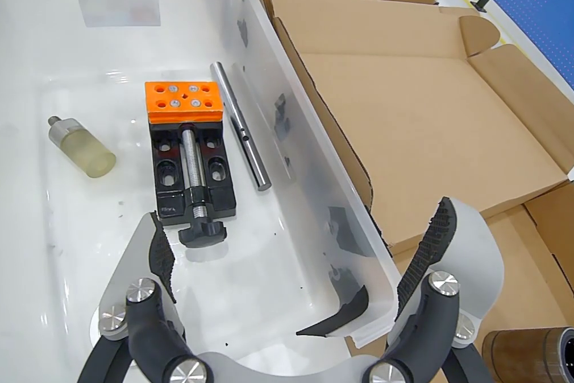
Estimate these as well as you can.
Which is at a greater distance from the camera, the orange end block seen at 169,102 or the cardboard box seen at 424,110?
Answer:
the cardboard box
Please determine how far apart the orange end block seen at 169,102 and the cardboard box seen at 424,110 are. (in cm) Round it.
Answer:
25 cm
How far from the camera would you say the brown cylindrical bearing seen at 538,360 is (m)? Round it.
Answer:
0.20 m
